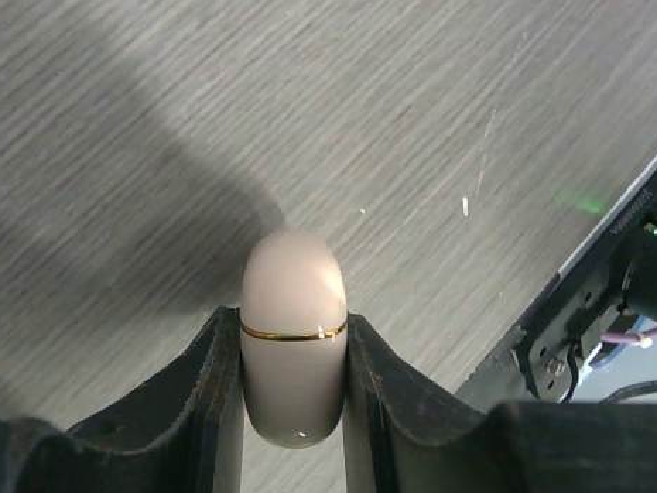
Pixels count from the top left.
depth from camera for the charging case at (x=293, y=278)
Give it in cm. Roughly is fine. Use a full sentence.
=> The depth at the charging case at (x=293, y=278) is 11 cm.
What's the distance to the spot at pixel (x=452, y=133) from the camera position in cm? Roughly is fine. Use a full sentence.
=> From the viewpoint of this photo, the spot at pixel (x=452, y=133) is 19 cm away.
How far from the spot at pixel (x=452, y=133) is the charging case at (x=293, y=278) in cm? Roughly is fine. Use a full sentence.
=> The straight-line distance between the charging case at (x=293, y=278) and the spot at pixel (x=452, y=133) is 10 cm.
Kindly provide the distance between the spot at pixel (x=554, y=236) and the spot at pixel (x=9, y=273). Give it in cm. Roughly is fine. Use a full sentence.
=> The vector from the spot at pixel (x=554, y=236) to the spot at pixel (x=9, y=273) has a length of 24 cm.
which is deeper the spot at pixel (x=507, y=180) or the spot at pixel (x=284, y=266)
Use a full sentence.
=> Between the spot at pixel (x=507, y=180) and the spot at pixel (x=284, y=266), the greater distance from the camera belongs to the spot at pixel (x=507, y=180).
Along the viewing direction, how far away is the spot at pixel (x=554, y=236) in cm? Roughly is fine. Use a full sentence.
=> Seen from the camera, the spot at pixel (x=554, y=236) lies at a depth of 27 cm.
